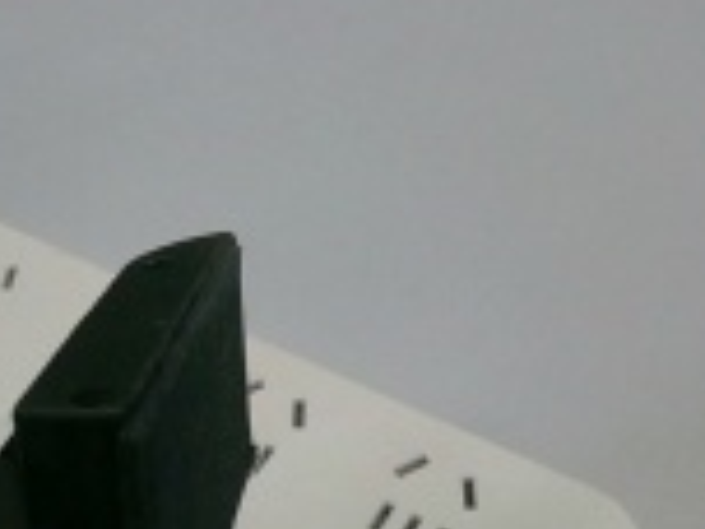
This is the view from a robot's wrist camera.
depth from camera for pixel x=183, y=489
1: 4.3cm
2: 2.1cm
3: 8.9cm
3
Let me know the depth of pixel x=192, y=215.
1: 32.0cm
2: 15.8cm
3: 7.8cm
1
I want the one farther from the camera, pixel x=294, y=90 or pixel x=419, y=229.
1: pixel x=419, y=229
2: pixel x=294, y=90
2
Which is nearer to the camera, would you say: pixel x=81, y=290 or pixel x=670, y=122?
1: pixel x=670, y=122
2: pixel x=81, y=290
2
